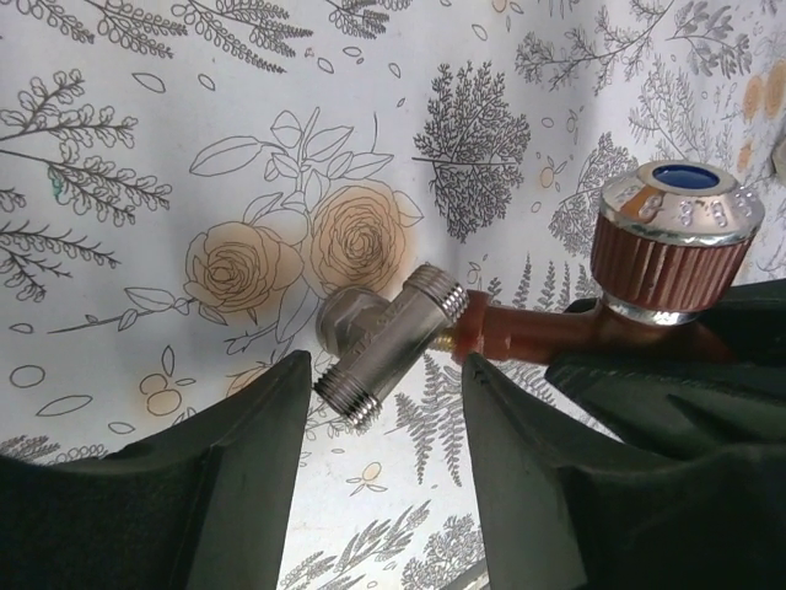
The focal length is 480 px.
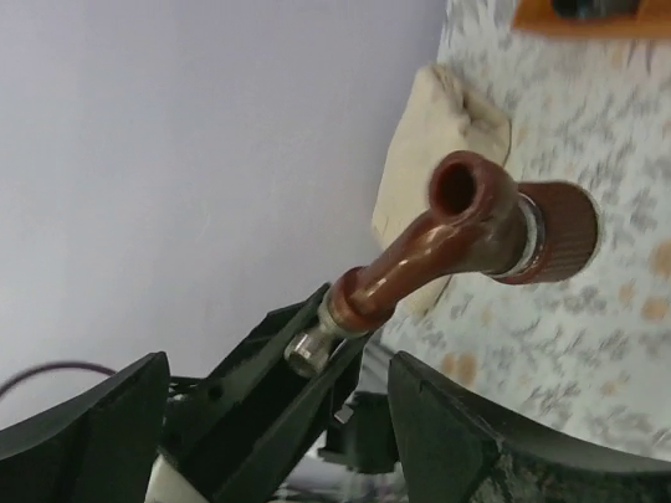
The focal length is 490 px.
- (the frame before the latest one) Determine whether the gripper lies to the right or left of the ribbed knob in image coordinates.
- left
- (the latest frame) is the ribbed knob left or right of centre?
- right
